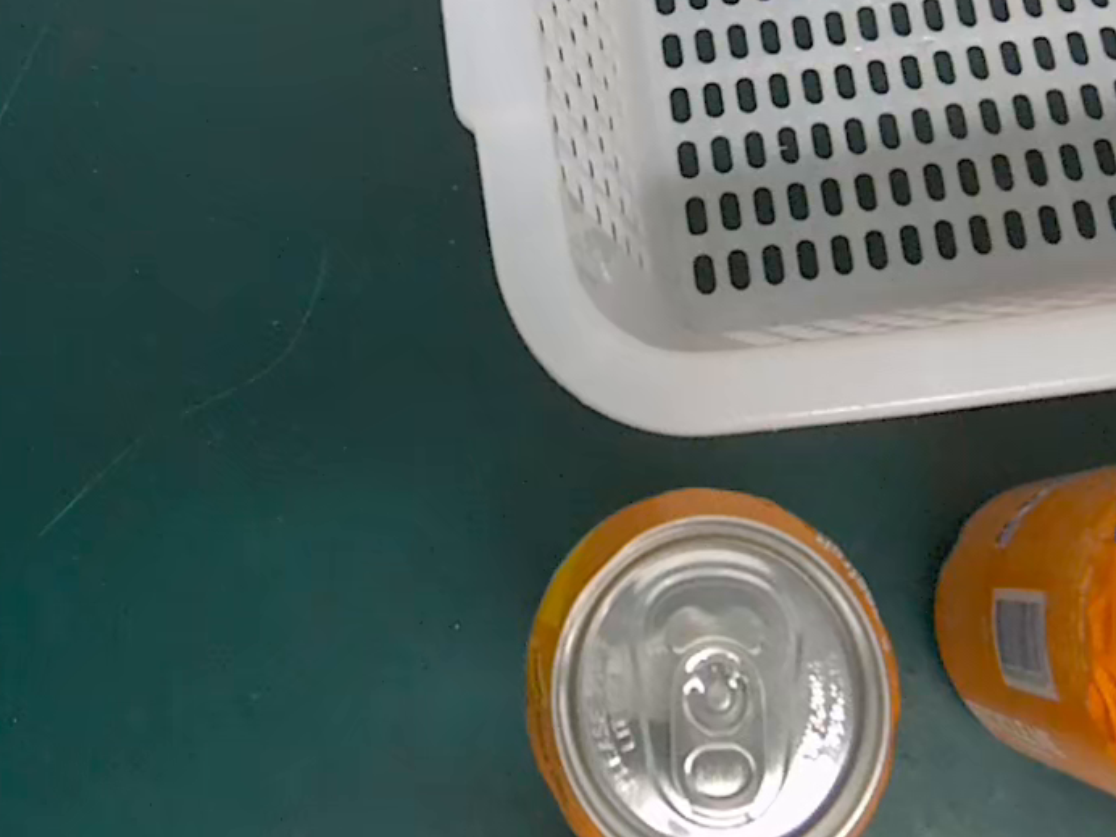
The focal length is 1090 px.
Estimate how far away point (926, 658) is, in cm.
28.0
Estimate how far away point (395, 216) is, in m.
0.313
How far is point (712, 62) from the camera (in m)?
0.311
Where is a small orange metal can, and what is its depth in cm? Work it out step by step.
Pixel: (715, 691)
Endpoints: (528, 697), (897, 697)
Span in the image = 897 - 528 = 369 px
True span ≈ 5.9 cm
Distance from the camera = focal length * true span / span in the image = 1090 * 5.9 / 369 = 17.4 cm
